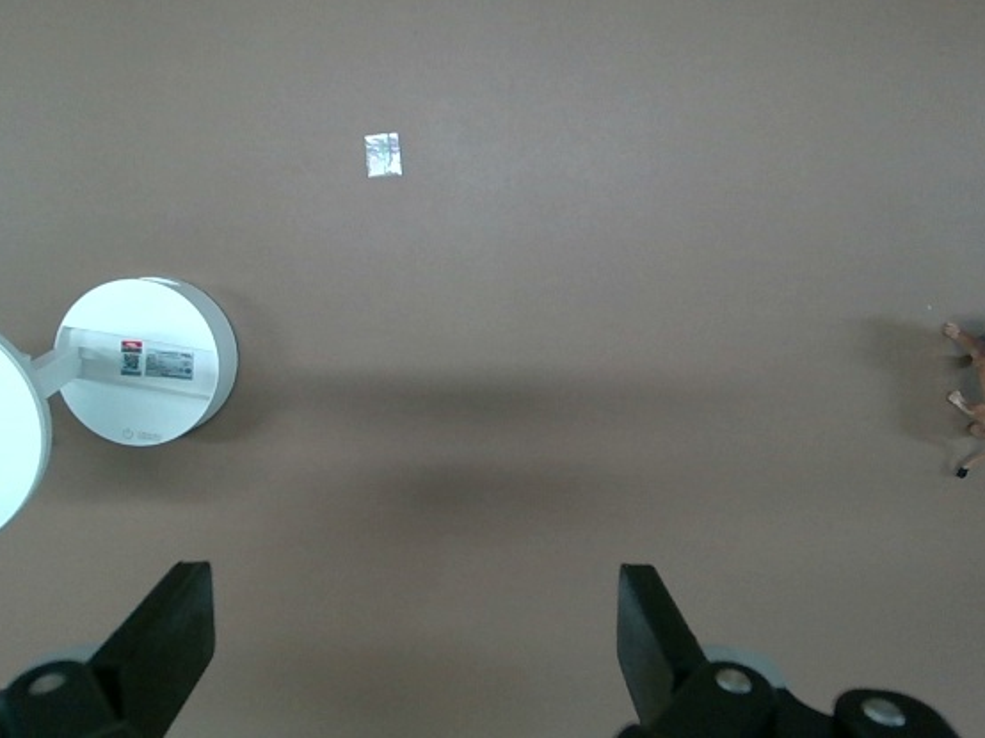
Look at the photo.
<question>how far is the white round-based stand at (141, 363) off the gripper line vertically in the hand cam
I need it in cm. Reply in plain English.</question>
<answer>It's 0.4 cm up.</answer>
<question>How far away along the pointing direction is the white round-based stand at (141, 363) from the gripper fingertips in cm? Reply in plain English.</question>
<answer>Close to 31.3 cm.</answer>
<question>Sideways, where's the white round-based stand at (141, 363) compared to the fingertips in cm? Reply in plain English.</question>
<answer>Roughly 21.2 cm left for the white round-based stand at (141, 363).</answer>
